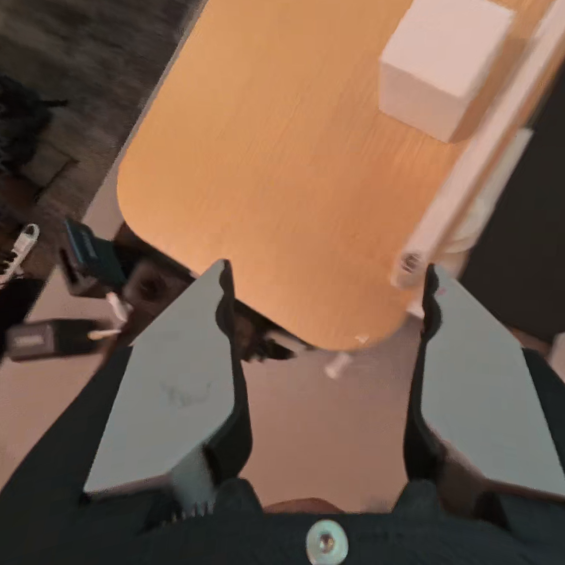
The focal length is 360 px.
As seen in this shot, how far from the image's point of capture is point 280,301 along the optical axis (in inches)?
9.58

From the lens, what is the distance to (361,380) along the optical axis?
1.275 feet

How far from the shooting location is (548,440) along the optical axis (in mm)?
60

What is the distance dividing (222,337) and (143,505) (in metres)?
0.04

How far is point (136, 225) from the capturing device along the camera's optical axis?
0.922ft

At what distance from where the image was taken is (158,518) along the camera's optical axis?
61mm

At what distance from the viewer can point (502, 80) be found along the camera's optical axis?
21.0cm

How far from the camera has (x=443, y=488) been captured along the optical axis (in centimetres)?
6.4

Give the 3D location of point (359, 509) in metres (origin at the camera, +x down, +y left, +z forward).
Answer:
(0.249, -0.087, 0.371)

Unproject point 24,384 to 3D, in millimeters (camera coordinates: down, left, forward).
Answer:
(149, 357, 558)

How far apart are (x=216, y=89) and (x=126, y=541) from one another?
0.28 meters

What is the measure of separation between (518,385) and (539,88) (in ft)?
0.72

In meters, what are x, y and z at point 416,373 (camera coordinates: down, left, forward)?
(0.021, -0.032, 0.078)

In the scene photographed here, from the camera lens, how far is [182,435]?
0.07m

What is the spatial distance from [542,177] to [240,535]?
0.42 meters

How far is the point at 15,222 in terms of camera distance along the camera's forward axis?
68.41 inches
